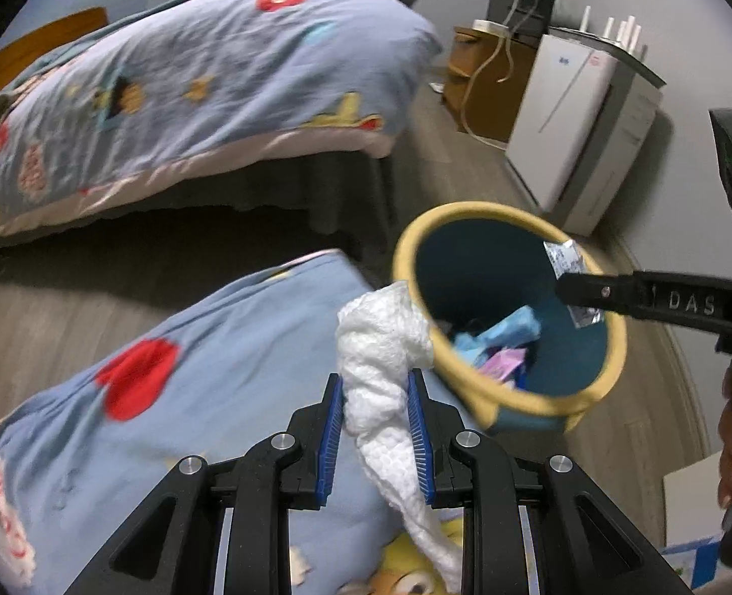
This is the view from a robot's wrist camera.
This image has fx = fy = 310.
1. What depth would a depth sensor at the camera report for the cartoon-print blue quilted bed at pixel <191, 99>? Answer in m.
0.313m
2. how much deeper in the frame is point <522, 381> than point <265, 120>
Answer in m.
0.095m
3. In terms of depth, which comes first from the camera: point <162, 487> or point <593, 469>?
point <162, 487>
